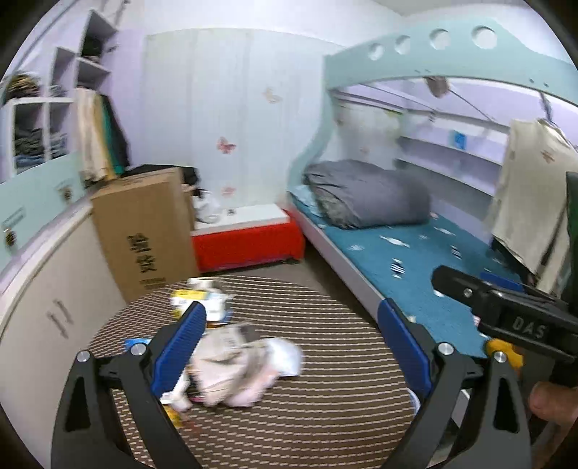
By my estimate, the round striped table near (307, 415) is 22.5 centimetres from the camera.
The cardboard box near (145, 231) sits 86.7 centimetres from the camera.
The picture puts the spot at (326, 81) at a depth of 139.6 centimetres.
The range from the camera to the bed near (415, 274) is 93.5 centimetres.
